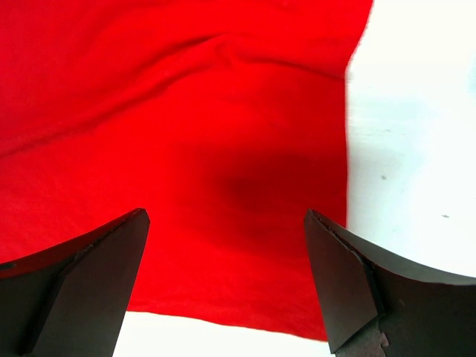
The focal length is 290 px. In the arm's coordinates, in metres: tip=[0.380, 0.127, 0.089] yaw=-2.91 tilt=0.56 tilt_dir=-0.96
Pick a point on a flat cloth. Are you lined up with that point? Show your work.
Flat cloth: pixel (224, 111)
Spot straight below the gripper: (253, 168)
Error right in the picture ~ -0.022 m
Error up in the picture ~ 0.042 m
Picture right, in the arm's axes = (cos(yaw), sin(yaw)) = (cos(-2.91), sin(-2.91)) = (-0.973, -0.230)
Picture up, in the arm's axes = (-sin(yaw), cos(yaw)) = (0.230, -0.973)
Move = error right * picture right + error up * picture up = -0.022 * (-0.973, -0.230) + 0.042 * (0.230, -0.973) = (0.031, -0.036) m
New position = tip + move = (0.380, 0.127) + (0.031, -0.036) = (0.411, 0.091) m
Length of the move = sqrt(0.031**2 + (-0.036)**2) = 0.048 m
Lined up (within 0.02 m)? 0.048 >= 0.02, so no
